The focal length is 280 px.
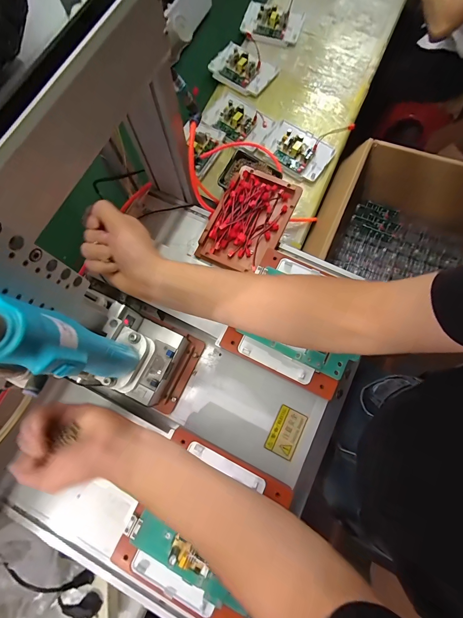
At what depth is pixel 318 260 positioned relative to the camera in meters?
0.574

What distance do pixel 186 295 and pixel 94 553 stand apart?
0.457 metres

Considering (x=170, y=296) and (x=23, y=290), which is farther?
(x=170, y=296)

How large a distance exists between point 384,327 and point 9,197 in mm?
572

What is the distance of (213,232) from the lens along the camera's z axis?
579 millimetres

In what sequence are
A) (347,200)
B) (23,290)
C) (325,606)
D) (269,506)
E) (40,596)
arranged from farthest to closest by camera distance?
1. (347,200)
2. (40,596)
3. (269,506)
4. (325,606)
5. (23,290)

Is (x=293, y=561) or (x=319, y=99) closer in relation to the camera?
(x=293, y=561)

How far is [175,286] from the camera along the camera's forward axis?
339mm

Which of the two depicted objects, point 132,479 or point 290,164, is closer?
point 132,479

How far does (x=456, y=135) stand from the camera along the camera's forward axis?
1271 millimetres

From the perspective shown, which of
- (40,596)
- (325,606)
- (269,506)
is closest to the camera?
(325,606)

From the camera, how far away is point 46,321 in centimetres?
16.5

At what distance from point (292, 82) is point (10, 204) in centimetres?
85.4

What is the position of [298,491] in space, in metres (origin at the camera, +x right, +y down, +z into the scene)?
(0.110, 0.299, 0.463)

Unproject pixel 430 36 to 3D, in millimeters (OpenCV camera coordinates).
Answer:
(700, -962, 997)

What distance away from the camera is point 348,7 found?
2.993 feet

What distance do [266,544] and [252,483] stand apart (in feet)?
0.459

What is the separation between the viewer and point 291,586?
0.846ft

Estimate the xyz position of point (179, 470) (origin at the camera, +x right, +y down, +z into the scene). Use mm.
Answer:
(-56, 174, 305)

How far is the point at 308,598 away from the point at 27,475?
30.4cm

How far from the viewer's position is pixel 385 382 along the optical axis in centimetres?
59.4

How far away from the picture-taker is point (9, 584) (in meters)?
0.507

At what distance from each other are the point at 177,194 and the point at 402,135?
1348mm
